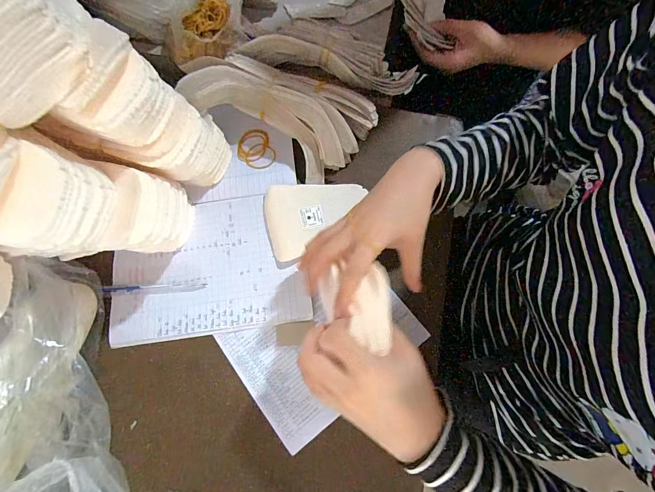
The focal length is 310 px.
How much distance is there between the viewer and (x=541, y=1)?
1.693ft

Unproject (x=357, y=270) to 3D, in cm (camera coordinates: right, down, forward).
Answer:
(2.8, 2.3, 29.6)

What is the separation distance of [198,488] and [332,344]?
22.9 centimetres

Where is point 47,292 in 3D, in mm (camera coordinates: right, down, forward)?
(-298, 49, 334)

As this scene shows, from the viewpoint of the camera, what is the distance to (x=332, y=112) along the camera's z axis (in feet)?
1.319

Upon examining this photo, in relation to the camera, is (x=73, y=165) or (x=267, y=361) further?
(x=267, y=361)

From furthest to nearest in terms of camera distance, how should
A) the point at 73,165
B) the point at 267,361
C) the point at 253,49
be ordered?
the point at 253,49
the point at 267,361
the point at 73,165

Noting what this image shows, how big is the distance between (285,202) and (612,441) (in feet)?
1.283

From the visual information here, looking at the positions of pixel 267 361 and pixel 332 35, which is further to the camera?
pixel 332 35

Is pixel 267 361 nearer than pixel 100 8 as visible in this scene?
Yes

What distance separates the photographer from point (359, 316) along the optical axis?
293mm

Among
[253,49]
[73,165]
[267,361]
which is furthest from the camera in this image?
[253,49]

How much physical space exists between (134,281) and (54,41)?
273mm

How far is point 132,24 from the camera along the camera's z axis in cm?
45.8

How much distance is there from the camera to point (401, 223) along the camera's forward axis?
30.7 centimetres

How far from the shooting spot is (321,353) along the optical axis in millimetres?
270

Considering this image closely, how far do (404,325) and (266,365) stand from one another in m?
0.173

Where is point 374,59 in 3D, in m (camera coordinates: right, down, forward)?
(0.064, -0.254, 0.427)

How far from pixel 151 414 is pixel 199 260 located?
190 millimetres

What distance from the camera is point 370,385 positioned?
0.250 metres

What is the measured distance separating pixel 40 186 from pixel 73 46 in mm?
104

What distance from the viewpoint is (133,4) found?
0.431 meters

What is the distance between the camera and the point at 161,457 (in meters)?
0.343
